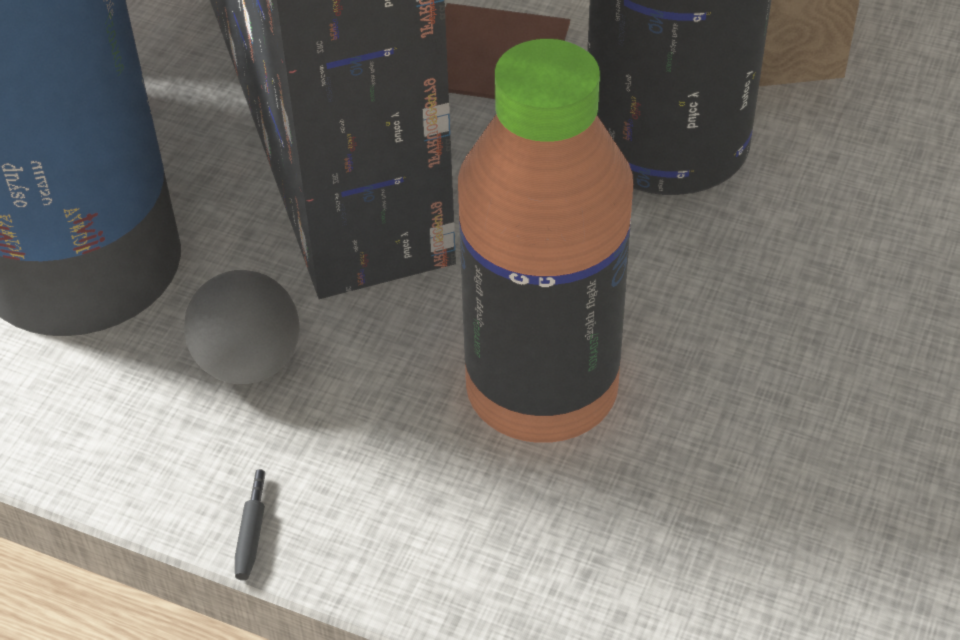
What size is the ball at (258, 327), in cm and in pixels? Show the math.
Physical size ≈ 3.9 cm
Edges: (184, 327), (299, 327)
Apparent size = 299 - 184 = 115 px
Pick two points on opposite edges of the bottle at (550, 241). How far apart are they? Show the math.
Physical size ≈ 5.2 cm
Edges: (460, 241), (629, 241)
Apparent size = 629 - 460 = 169 px
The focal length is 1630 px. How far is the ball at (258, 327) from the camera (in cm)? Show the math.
Depth = focal length × physical size / apparent size = 1630 × 3.9 / 115 = 55.3 cm
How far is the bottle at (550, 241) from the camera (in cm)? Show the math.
Depth = focal length × physical size / apparent size = 1630 × 5.2 / 169 = 50.2 cm
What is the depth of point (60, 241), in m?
0.557
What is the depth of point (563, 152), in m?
0.473
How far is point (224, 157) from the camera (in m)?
0.654
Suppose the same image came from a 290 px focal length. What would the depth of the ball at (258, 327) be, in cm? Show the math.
Depth = focal length × physical size / apparent size = 290 × 3.9 / 115 = 9.8 cm
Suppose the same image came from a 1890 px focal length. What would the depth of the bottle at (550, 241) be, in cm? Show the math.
Depth = focal length × physical size / apparent size = 1890 × 5.2 / 169 = 58.2 cm
